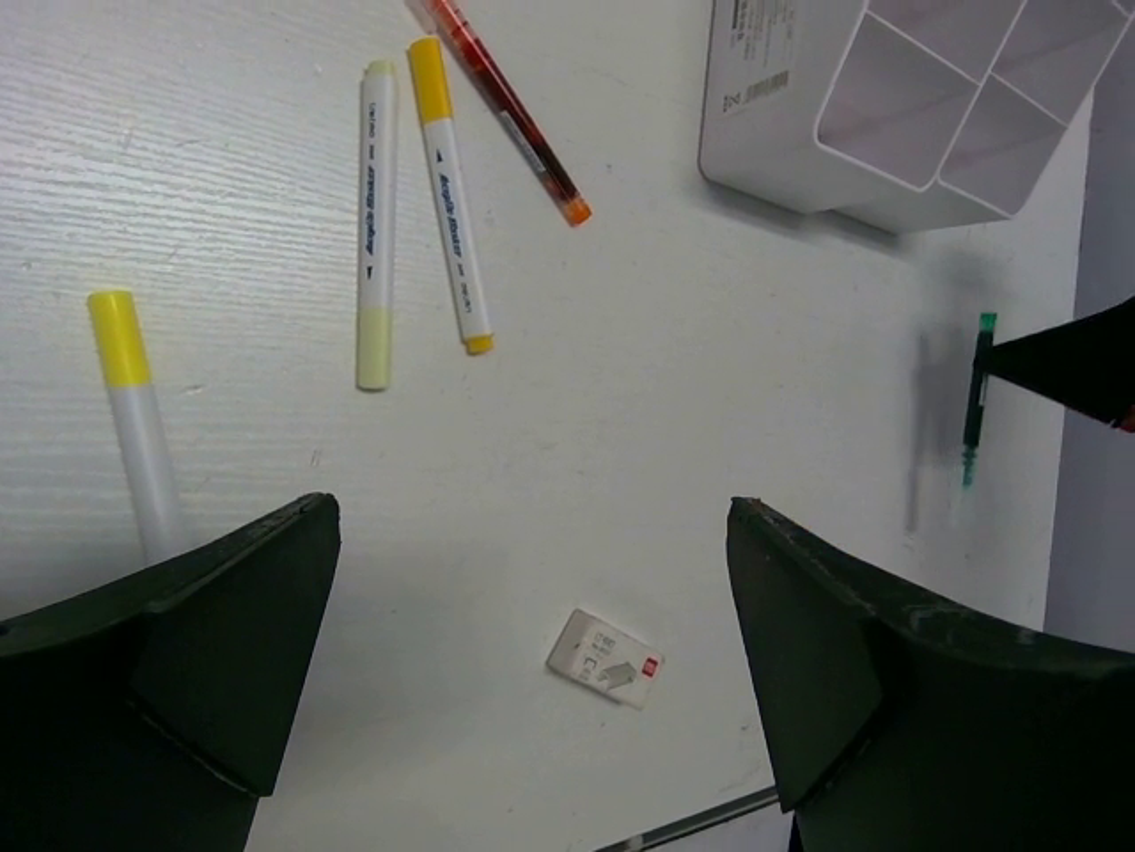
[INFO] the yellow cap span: 3.0 centimeters
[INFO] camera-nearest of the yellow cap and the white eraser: the yellow cap
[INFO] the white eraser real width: 3.0 centimeters
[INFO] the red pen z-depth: 29.0 centimeters
